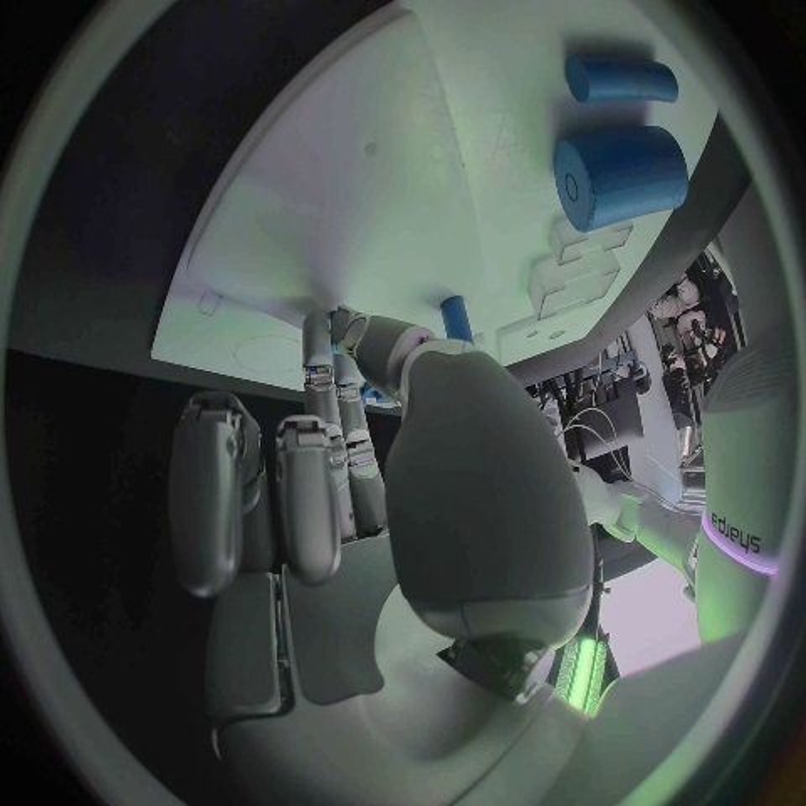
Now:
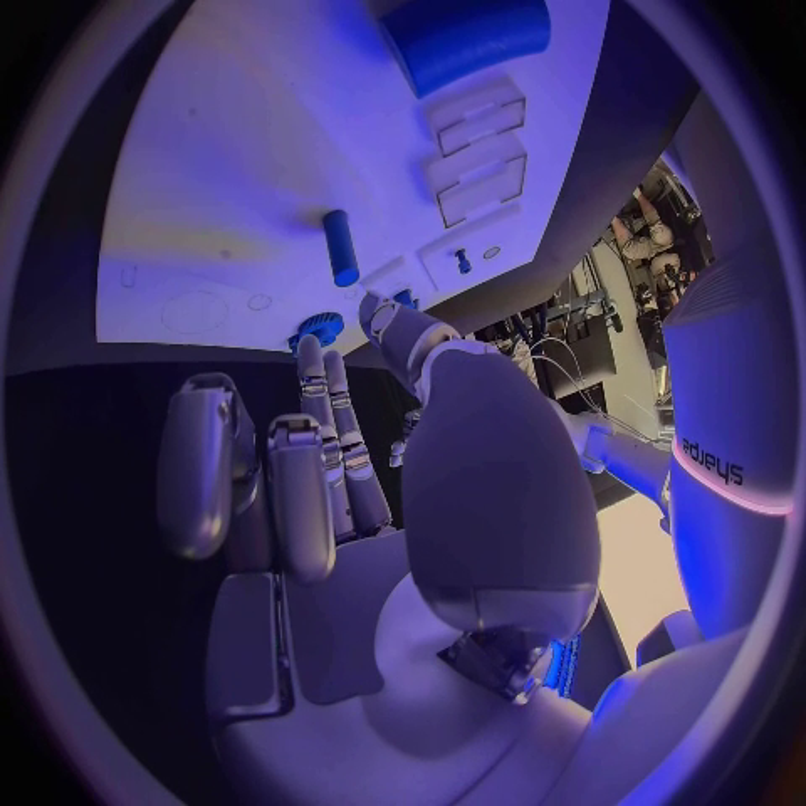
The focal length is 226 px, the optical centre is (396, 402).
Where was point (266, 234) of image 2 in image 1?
[381, 300]
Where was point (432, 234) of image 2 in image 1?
[515, 317]
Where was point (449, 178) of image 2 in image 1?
[556, 283]
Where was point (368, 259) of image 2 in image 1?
hidden
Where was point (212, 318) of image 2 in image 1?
[287, 362]
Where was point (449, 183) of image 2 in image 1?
[556, 288]
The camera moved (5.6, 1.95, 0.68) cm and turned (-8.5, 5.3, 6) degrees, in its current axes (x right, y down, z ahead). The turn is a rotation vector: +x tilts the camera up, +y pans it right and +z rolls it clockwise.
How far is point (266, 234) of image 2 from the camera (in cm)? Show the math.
In image 1: (381, 300)
Lens distortion: too large to triangulate
Depth by eye ≈ 11.5 cm
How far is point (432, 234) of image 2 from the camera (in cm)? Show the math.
In image 1: (515, 317)
Lens distortion: too large to triangulate
Depth by eye ≈ 18.8 cm
